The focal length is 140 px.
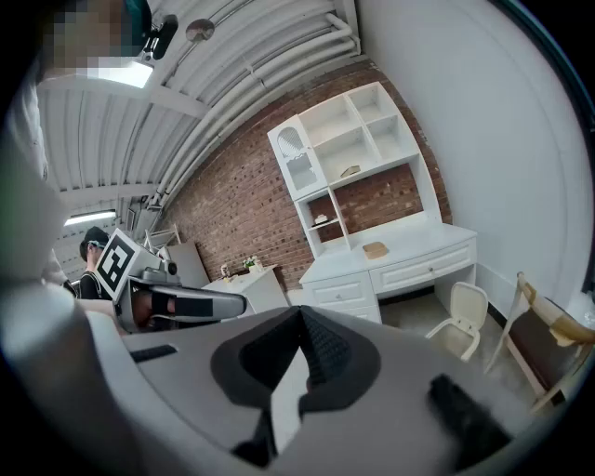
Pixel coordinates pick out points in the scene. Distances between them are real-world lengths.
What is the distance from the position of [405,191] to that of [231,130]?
212.5 centimetres

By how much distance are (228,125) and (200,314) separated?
2.033 meters

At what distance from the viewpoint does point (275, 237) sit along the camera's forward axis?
1.598 m

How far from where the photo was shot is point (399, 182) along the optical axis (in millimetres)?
1056

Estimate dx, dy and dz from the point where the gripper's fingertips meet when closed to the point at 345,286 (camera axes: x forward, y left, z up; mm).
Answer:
(609, -246, -220)

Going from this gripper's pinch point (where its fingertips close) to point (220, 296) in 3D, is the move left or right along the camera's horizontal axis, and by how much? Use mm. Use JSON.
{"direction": "left", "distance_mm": 83}

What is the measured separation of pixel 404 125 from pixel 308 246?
4.443ft

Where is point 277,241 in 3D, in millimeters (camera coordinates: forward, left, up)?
(1597, 271, -58)

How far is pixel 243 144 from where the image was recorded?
149.1 centimetres

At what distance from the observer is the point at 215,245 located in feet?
6.607

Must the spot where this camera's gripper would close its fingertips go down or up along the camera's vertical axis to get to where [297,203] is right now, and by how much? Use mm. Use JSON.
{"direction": "up", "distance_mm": 313}

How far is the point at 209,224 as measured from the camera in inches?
77.30

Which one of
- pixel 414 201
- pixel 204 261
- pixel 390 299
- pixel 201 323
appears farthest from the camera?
pixel 204 261

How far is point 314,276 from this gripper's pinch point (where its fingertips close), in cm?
72.3

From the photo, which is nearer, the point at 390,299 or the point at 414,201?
the point at 414,201

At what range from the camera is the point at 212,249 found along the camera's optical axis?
6.754ft

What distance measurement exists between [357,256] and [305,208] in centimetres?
60.4

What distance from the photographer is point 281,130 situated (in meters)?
0.987

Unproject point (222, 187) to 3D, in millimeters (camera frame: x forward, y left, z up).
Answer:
(1725, 1075, 671)

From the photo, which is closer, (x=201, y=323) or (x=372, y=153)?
(x=201, y=323)

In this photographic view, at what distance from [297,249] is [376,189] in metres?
0.989

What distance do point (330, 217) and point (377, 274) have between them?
0.793 metres

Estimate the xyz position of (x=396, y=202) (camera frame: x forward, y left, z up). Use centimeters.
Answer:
(109.8, -85.1, 30.4)

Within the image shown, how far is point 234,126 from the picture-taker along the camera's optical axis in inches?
56.19

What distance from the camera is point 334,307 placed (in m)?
0.768

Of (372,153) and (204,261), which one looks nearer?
(372,153)

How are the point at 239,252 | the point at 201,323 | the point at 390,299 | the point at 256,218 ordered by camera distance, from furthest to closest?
the point at 239,252 > the point at 256,218 > the point at 390,299 > the point at 201,323
